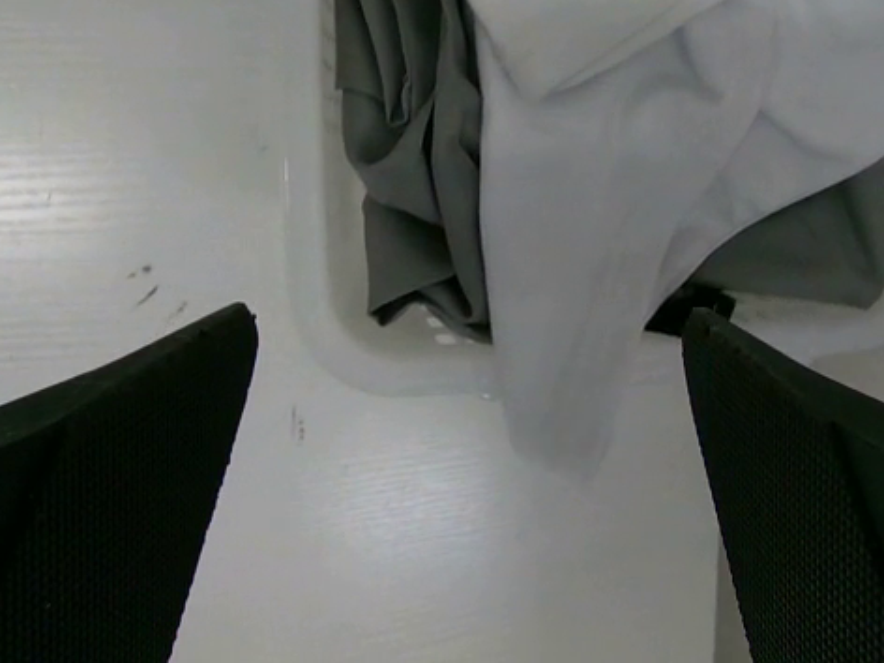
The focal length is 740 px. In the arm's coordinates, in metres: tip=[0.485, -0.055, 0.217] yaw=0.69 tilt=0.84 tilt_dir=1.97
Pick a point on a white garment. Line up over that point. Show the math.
White garment: pixel (564, 345)
Where the gripper would land: (384, 259)
Gap right in the image ≈ 0.058 m
Gap up in the image ≈ -0.030 m
Image right, in the arm's axes = (cos(yaw), sin(yaw)) = (cos(0.69), sin(0.69)) = (0.771, 0.637)
Image up, in the arm's axes = (-sin(yaw), cos(yaw)) = (-0.637, 0.771)
Move = gap right × image right + gap up × image up = 0.058 × (0.771, 0.637) + (-0.030) × (-0.637, 0.771) = (0.064, 0.014) m
New position = tip + move = (0.485, -0.055) + (0.064, 0.014) = (0.549, -0.041) m
Distance to move = √(0.064² + 0.014²) = 0.066 m
Already lined up (within 0.02 m)? 0.066 ≥ 0.02, so no
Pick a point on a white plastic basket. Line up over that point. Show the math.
White plastic basket: pixel (315, 289)
Where the gripper would land: (384, 259)
Gap right in the image ≈ -0.024 m
Gap up in the image ≈ -0.007 m
Image right, in the arm's axes = (cos(yaw), sin(yaw)) = (cos(0.69), sin(0.69)) = (0.771, 0.637)
Image up, in the arm's axes = (-sin(yaw), cos(yaw)) = (-0.637, 0.771)
Move = gap right × image right + gap up × image up = -0.024 × (0.771, 0.637) + (-0.007) × (-0.637, 0.771) = (-0.014, -0.021) m
New position = tip + move = (0.485, -0.055) + (-0.014, -0.021) = (0.471, -0.076) m
Distance to move = √((-0.014)² + (-0.021)²) = 0.025 m
Already lined up (within 0.02 m)? 0.025 ≥ 0.02, so no
